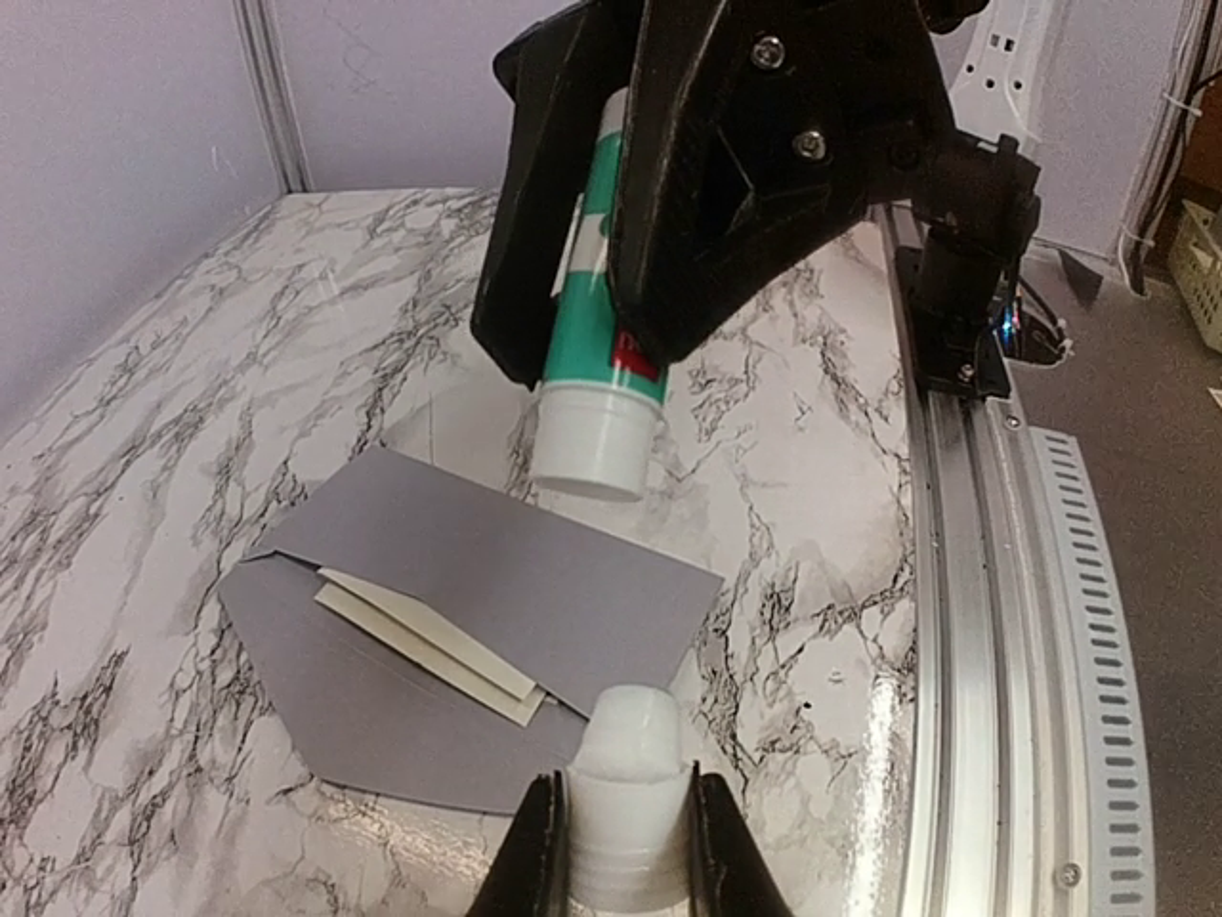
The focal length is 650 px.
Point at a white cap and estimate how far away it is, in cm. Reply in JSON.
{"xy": [596, 428], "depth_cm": 9.2}
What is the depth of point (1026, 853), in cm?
19.5
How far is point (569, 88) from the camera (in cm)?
10.7
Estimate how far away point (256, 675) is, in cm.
26.1
